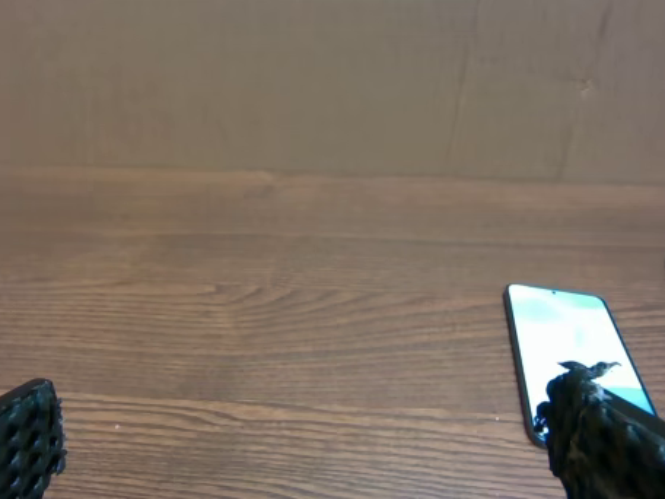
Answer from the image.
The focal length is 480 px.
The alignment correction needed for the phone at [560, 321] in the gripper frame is 0.204 metres to the right and 0.142 metres down.
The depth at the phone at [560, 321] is 0.357 metres.
